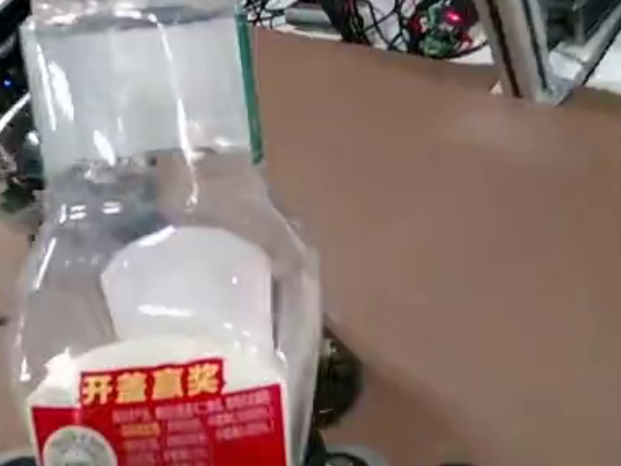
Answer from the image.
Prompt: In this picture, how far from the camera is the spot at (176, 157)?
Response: 0.102 m

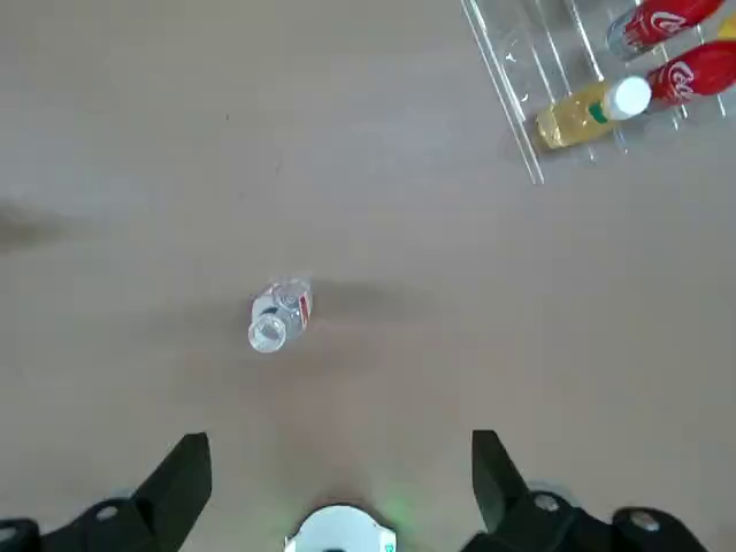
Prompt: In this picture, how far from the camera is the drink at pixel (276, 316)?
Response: 0.508 m

